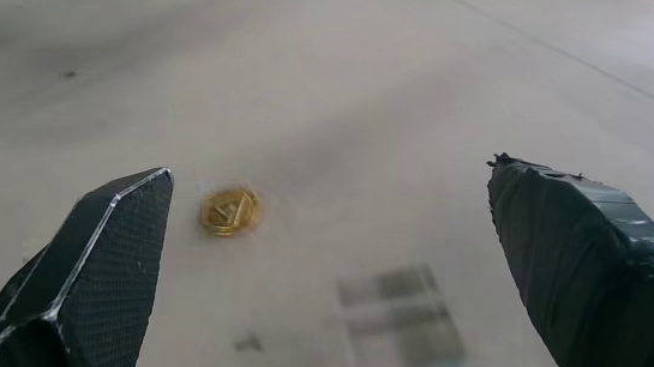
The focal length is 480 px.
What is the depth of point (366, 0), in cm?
32.2
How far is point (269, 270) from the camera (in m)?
0.18
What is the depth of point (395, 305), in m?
0.17
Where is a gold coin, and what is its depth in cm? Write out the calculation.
Location: (232, 209)
Edges: (201, 220), (258, 204)
Span in pixels = √((258 - 201)² + (220 - 204)²) = 59 px
Real span ≈ 2.4 cm
Depth = focal length · real span / span in pixels = 480 · 2.4 / 59 = 19.5 cm
